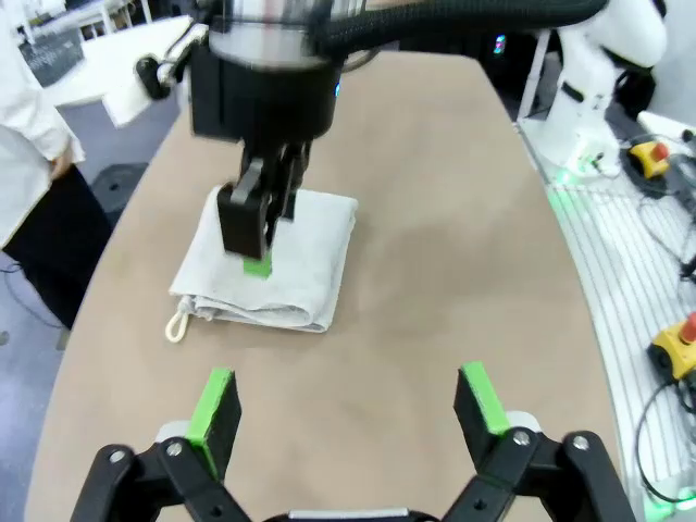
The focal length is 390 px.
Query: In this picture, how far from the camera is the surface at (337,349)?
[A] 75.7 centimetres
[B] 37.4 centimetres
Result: B
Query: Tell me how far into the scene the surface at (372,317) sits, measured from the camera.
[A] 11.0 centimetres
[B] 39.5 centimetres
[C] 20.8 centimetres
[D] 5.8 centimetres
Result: B
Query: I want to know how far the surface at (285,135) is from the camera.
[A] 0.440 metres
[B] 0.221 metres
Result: B
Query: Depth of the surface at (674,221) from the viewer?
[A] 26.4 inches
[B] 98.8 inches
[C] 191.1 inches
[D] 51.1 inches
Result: A
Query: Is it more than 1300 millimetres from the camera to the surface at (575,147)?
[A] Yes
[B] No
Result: B
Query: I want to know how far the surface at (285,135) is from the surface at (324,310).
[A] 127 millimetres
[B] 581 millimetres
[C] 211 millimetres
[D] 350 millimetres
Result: C
